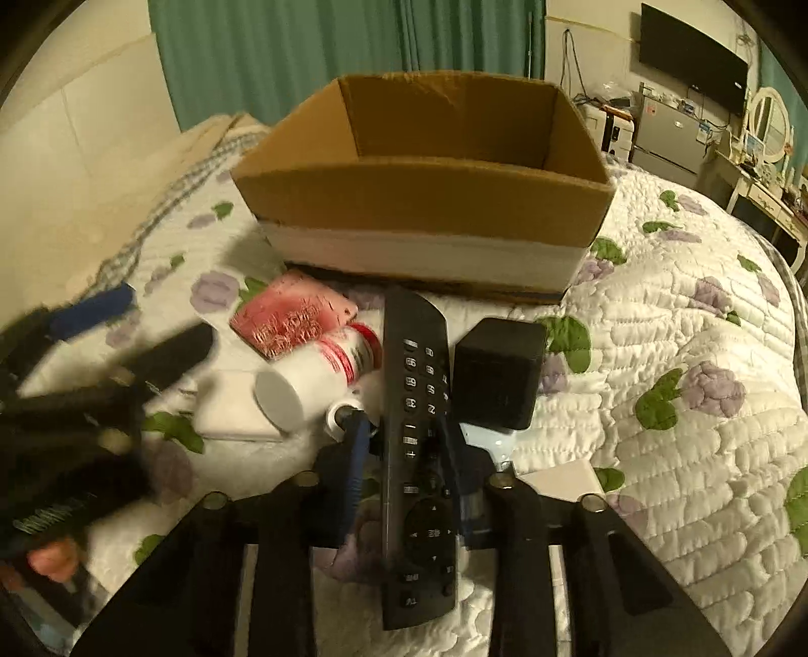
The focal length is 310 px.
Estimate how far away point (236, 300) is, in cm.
20.5
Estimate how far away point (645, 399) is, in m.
0.135
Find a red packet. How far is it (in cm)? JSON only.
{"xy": [296, 309], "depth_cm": 20.4}
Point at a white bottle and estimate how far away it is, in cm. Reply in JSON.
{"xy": [304, 382], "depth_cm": 13.7}
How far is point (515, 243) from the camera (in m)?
0.157
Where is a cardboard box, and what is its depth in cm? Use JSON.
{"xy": [453, 181], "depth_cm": 13.1}
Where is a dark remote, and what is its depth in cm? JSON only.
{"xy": [419, 546], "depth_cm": 8.8}
